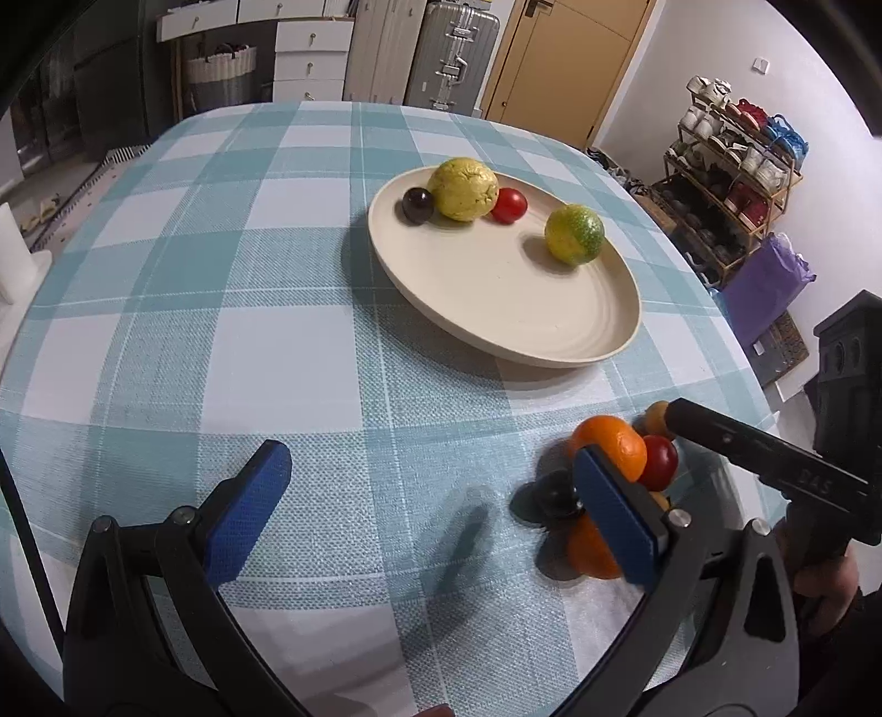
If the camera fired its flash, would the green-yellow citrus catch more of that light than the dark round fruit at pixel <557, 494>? no
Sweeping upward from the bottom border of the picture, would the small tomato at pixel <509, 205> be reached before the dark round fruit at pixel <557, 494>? no
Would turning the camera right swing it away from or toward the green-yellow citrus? toward
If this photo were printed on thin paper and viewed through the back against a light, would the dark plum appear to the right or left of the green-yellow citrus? right
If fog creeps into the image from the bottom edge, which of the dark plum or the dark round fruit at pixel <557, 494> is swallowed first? the dark round fruit
